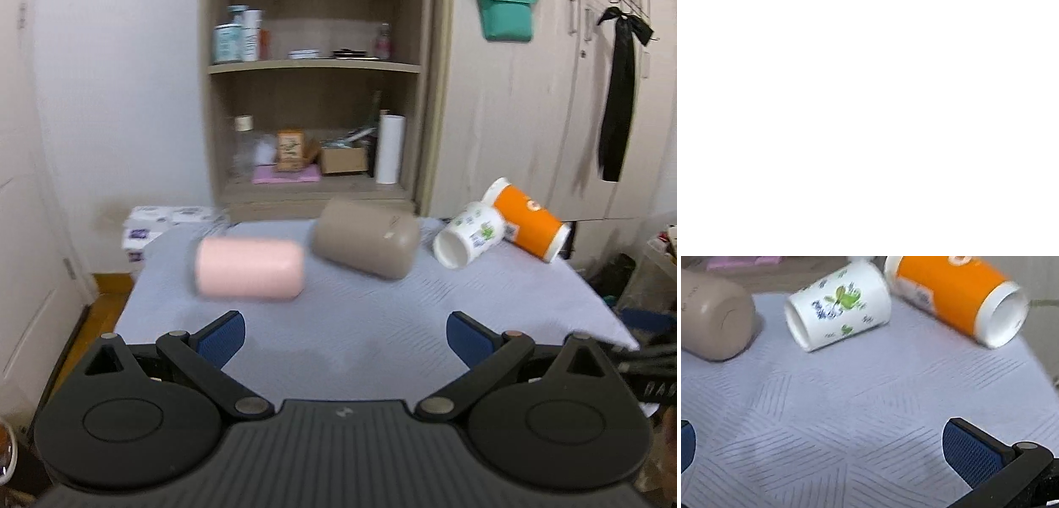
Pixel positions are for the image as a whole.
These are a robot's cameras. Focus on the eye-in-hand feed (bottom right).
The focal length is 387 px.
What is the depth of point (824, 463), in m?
0.235
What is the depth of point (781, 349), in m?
0.356
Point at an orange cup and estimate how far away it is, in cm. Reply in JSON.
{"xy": [957, 281], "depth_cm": 32.7}
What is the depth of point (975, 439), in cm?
10.9
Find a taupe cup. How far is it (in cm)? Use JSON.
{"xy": [697, 314], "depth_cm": 31.5}
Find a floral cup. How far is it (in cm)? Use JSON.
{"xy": [839, 306], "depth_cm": 32.7}
